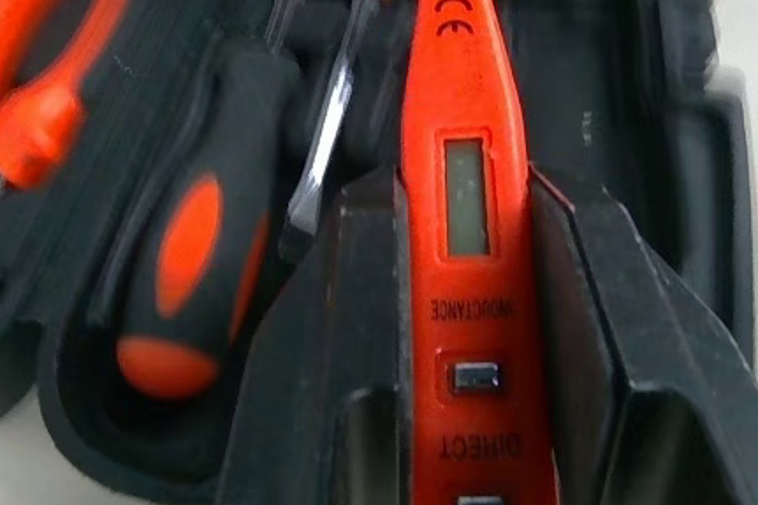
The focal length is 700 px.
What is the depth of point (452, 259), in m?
0.083
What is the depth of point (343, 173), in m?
0.173
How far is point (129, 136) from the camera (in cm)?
17.0
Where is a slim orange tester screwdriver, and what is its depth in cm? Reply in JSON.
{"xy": [482, 467], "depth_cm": 7.5}
